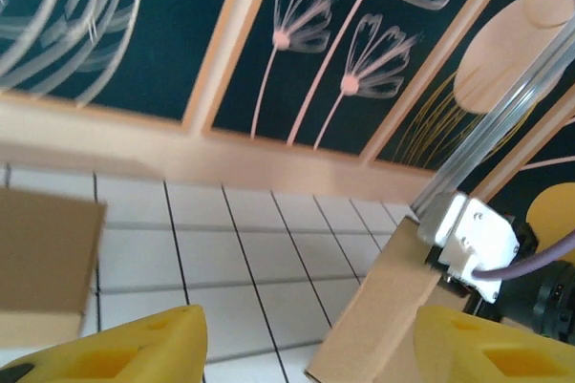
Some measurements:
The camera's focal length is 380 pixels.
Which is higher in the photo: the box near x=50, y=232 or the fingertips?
the box near x=50, y=232
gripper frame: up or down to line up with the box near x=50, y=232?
down
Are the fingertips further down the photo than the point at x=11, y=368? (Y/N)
N
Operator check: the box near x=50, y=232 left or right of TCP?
left
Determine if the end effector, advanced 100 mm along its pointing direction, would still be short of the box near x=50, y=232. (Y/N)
Y
